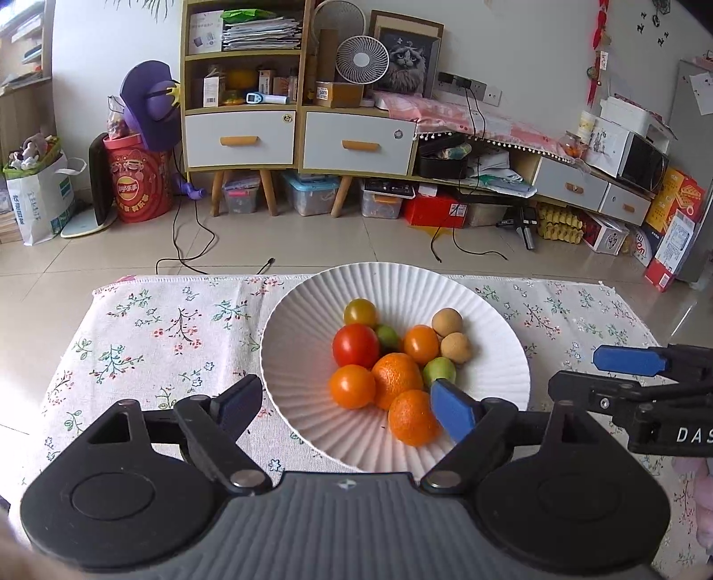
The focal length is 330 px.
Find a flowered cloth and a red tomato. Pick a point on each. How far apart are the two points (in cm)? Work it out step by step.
Flowered cloth: pixel (157, 341), depth ≈ 26.7 cm
Red tomato: pixel (355, 345), depth ≈ 23.3 cm
Offset in the image plane ≈ 17.9 cm
Depth offset = 26.7 - 23.3 = 3.4 cm
Straight-line distance = √(offset in the image plane² + depth offset²) = √(17.9² + 3.4²) = 18.2 cm
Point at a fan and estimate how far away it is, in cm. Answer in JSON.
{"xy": [362, 57], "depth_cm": 86.5}
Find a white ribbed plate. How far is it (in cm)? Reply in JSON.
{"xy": [298, 365], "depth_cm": 23.4}
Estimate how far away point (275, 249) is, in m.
0.982
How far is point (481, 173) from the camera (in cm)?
107.0
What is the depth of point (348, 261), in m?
0.972
